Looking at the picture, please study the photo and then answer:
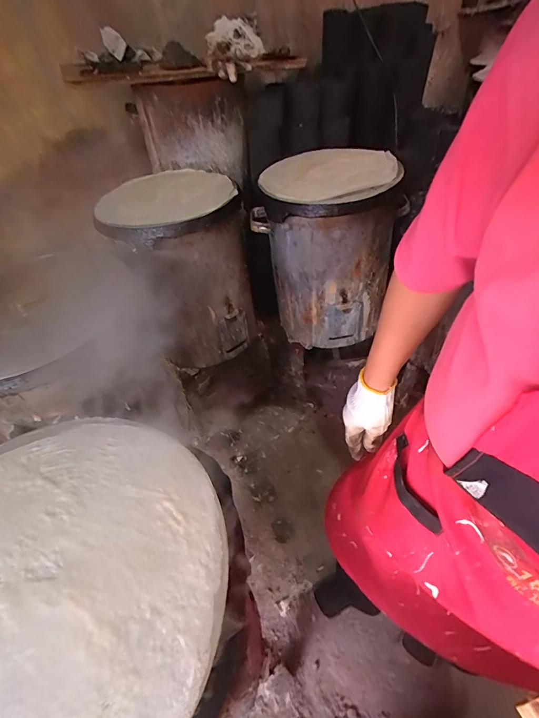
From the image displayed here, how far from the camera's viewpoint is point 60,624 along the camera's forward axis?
320 millimetres

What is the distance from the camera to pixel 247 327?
1.227m

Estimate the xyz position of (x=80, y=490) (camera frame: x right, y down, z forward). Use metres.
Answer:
(-0.214, 0.149, 0.407)

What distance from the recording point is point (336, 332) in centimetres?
117.3

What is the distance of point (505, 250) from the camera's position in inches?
8.17

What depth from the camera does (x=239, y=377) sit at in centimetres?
155.3

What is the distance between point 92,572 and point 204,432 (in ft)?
3.577

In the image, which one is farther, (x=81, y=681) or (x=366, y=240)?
(x=366, y=240)

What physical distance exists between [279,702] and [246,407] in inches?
36.97

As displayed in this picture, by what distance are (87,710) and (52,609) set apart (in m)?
0.087

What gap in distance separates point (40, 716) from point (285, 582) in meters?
0.875

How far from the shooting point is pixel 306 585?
1.035 m

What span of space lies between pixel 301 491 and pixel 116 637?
972 millimetres

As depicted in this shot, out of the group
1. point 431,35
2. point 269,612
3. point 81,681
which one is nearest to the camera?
point 81,681

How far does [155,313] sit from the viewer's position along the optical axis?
102.6 cm

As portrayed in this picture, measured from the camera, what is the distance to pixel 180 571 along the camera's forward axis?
34.2cm

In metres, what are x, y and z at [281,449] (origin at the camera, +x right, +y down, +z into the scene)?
(0.046, 0.338, 1.345)

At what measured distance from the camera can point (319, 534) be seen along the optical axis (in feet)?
3.686

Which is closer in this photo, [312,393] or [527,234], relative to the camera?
[527,234]

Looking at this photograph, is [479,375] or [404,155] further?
[404,155]

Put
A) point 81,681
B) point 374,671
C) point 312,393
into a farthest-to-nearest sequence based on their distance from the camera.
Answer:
point 312,393
point 374,671
point 81,681

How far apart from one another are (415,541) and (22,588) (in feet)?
1.408

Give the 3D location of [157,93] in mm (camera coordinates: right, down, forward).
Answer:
(-364, -861, 1162)
